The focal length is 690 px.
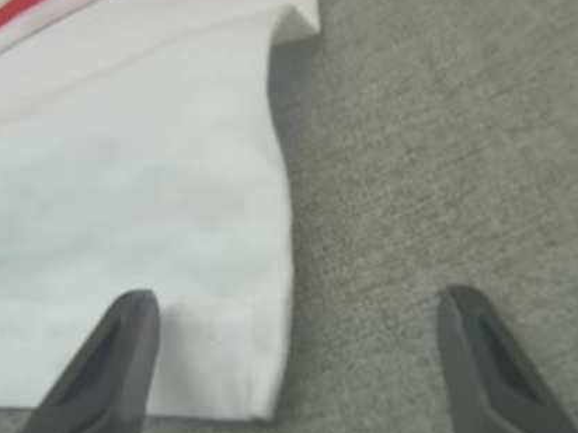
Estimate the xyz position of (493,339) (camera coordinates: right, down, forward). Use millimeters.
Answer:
(26, 16, 87)

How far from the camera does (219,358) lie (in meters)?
0.10

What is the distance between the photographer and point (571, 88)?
107 mm

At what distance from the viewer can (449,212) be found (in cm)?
10.6

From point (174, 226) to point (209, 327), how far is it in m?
0.02

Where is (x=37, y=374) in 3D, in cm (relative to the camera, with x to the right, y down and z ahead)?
(-4.2, 2.6, 11.3)

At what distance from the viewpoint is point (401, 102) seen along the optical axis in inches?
4.71

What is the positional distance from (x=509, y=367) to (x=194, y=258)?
0.05 metres

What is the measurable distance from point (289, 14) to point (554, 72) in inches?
1.80

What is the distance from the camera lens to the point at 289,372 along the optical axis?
0.342ft

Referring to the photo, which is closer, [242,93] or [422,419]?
[422,419]

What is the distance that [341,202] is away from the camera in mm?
115

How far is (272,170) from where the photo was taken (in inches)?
4.22

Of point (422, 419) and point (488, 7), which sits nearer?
point (422, 419)

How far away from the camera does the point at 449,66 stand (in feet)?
0.39

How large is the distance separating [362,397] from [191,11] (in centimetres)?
8.0

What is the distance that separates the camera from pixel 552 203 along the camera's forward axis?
0.10 meters

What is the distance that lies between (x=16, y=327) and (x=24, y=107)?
0.144 ft

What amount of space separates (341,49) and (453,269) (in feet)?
0.17

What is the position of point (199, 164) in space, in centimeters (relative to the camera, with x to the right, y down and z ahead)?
(-1.4, -0.8, 11.0)
